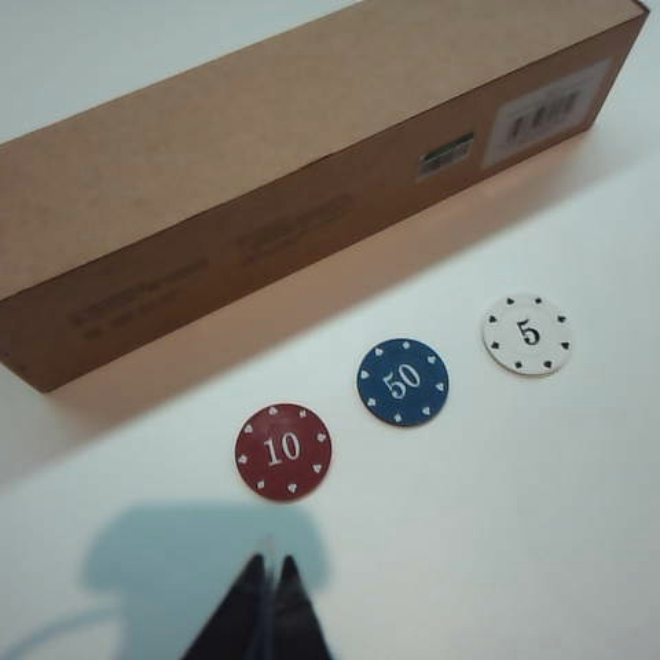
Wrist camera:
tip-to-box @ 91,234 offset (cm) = 7.4 to the left; 0.4 up; 13.9 forward
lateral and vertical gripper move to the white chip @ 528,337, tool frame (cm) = 9.4 to the right; 5.5 down
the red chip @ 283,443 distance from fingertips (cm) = 15.7
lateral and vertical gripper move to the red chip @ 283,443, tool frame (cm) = 1.1 to the left; 8.2 down
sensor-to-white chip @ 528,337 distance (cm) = 27.2
